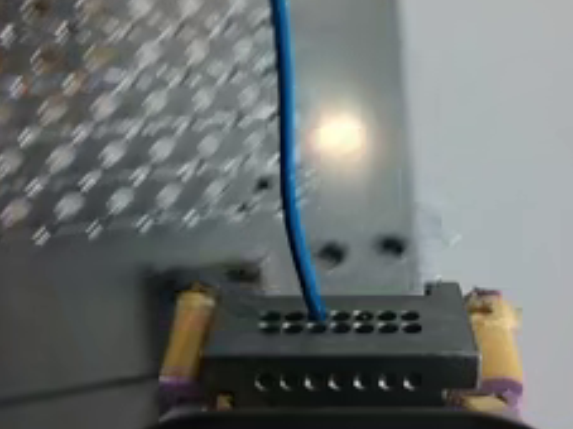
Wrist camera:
When the spot at pixel <533, 369> and the spot at pixel <107, 76> are compared by camera distance, the farther is the spot at pixel <533, 369>.
From the viewpoint of this photo, the spot at pixel <445, 198> is 36.5 cm away.
The spot at pixel <56, 422> sits 33.0 cm from the camera.
The vector from the spot at pixel <71, 213> to the spot at pixel <109, 188> has a length of 1.8 cm.
The spot at pixel <109, 188> has a depth from the camera of 32.2 cm.
